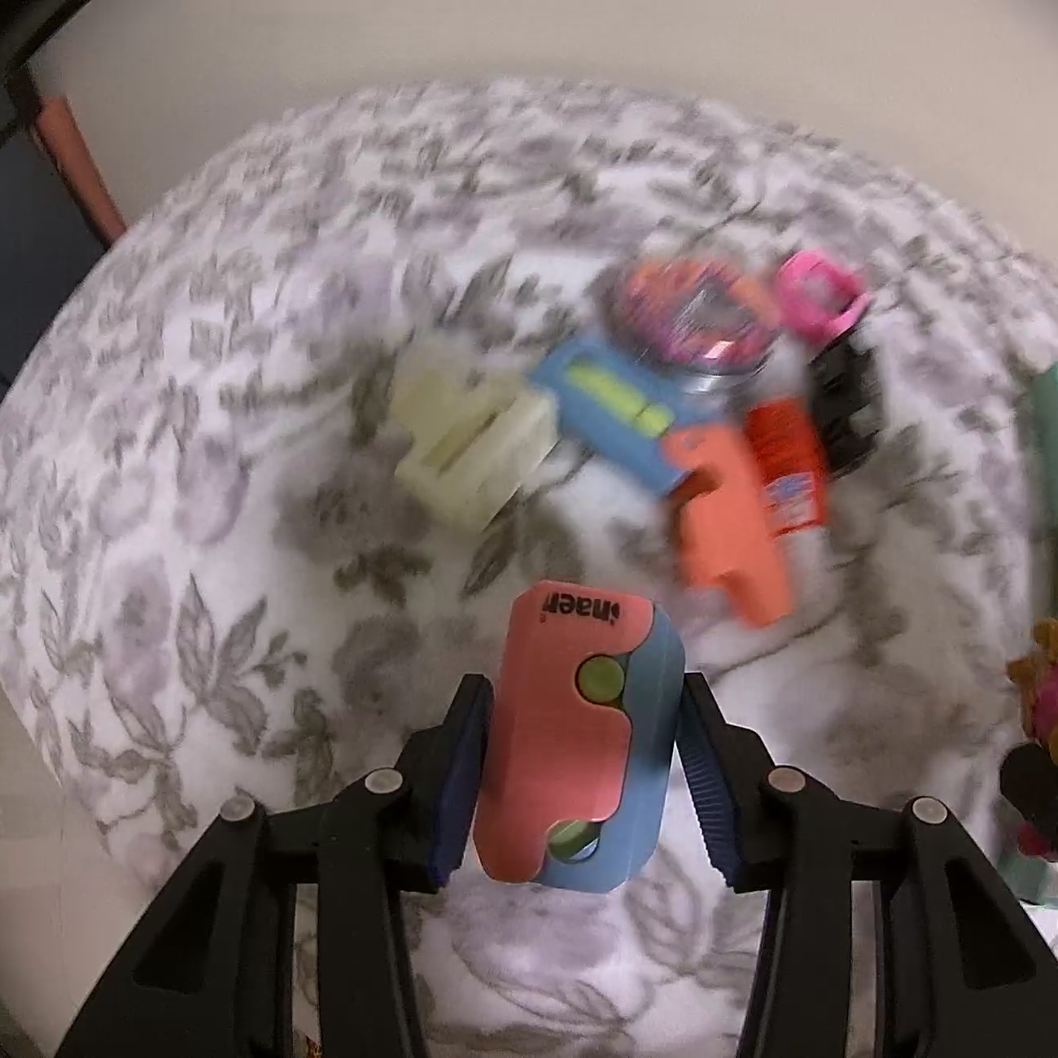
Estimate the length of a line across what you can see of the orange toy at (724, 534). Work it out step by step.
Real size ≈ 6.9 cm
Edge pixels: (694, 427), (749, 623)
Size in the image = sqrt((749 - 694)^2 + (623 - 427)^2) = 204 px
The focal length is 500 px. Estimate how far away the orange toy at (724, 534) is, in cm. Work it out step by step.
Depth = focal length * real size / size in the image = 500 * 6.9 / 204 = 16.9 cm
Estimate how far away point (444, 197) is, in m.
0.252
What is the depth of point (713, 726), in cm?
9.5
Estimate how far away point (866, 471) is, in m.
0.185
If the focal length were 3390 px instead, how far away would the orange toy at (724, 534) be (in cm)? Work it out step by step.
Depth = focal length * real size / size in the image = 3390 * 6.9 / 204 = 114.7 cm
